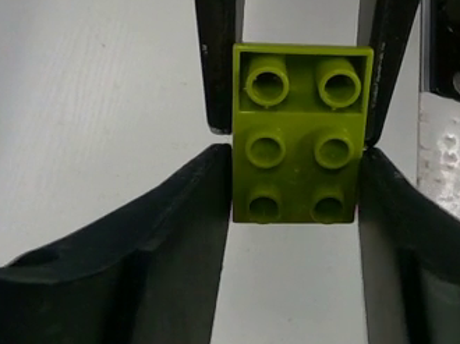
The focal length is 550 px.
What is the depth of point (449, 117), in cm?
53.7
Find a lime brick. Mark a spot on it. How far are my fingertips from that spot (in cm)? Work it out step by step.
Where the fingertips would meet: pixel (290, 158), depth ≈ 14.9 cm
Lime brick: pixel (299, 95), depth ≈ 12.5 cm
Ahead = object depth - fingertip depth = 12.5 - 14.9 = -2.4 cm
Right of the fingertips ≈ 0.3 cm
Down from the fingertips ≈ -1.7 cm
Straight-line distance = √(ahead² + right² + down²) = √((-2.4)² + 0.3² + (-1.7)²) = 3.0 cm
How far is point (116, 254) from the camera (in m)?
0.075
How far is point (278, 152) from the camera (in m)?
0.126
